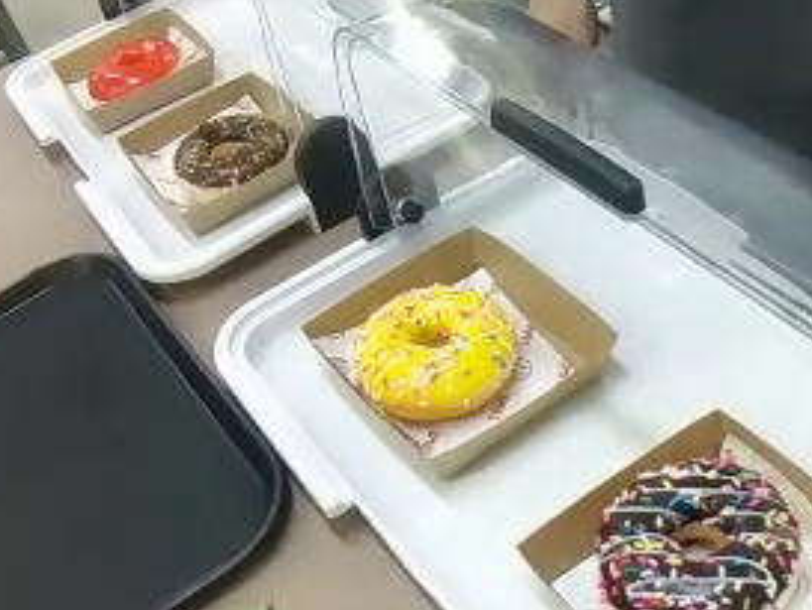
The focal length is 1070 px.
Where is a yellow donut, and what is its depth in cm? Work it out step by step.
Position in the image: (441, 346)
Opposite edges: (358, 354), (516, 354)
Size in the image = 516 − 358 = 158 px
Real size ≈ 8.8 cm
Distance from the camera = focal length × real size ÷ size in the image = 1070 × 8.8 ÷ 158 = 59.6 cm
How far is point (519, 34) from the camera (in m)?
0.553
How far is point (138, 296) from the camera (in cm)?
70.8
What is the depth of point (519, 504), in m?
0.544
